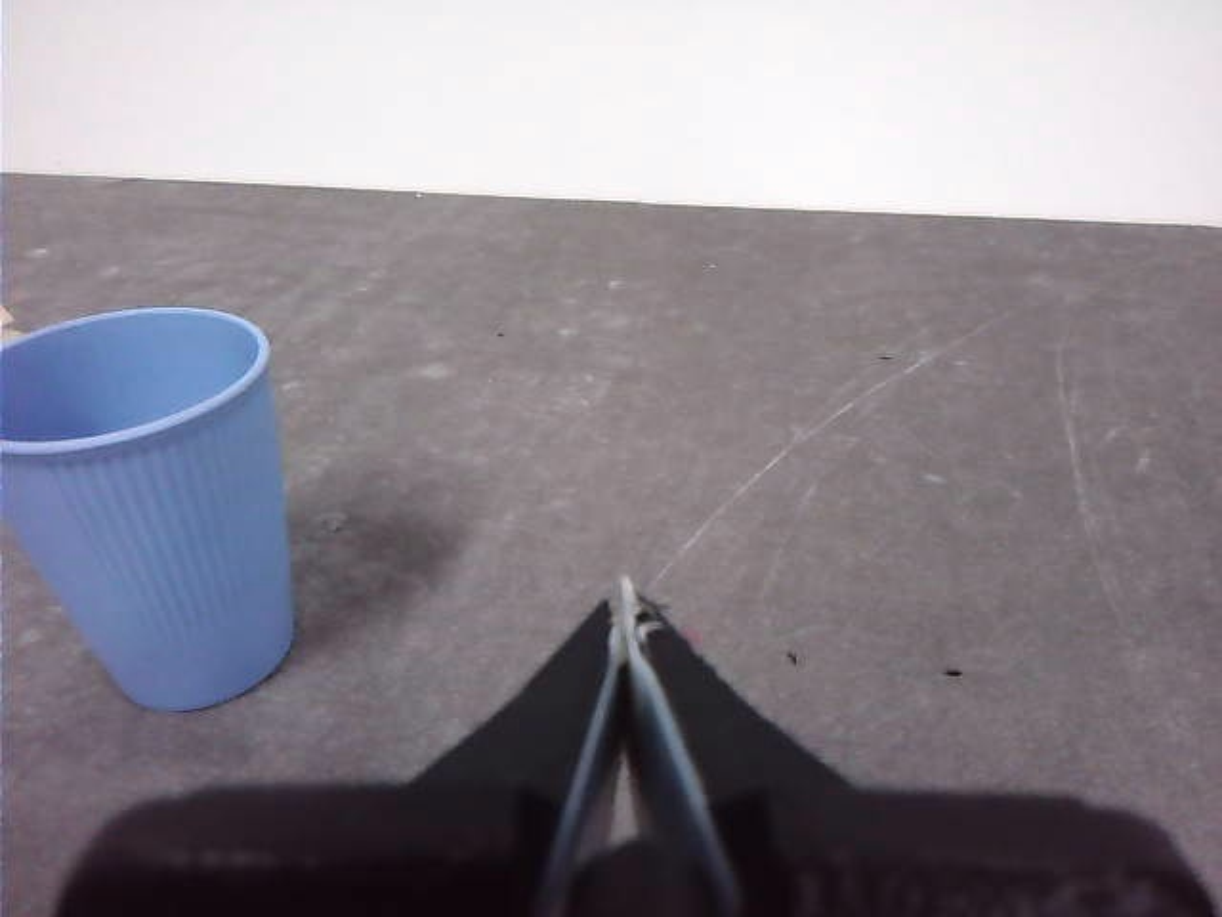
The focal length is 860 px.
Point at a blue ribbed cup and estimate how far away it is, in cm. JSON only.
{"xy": [142, 488], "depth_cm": 22.1}
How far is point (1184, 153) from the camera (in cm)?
66.1
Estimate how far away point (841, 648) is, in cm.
29.7
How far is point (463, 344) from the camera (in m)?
0.50
